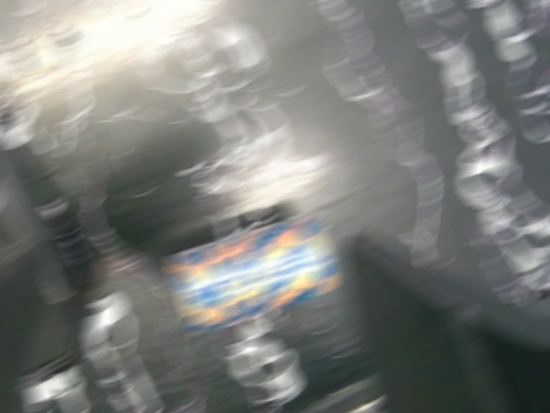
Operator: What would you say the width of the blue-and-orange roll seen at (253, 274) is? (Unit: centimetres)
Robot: 3.8
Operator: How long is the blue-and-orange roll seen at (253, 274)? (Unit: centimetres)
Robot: 6.6
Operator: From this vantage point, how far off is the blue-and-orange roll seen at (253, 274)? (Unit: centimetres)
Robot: 23.6
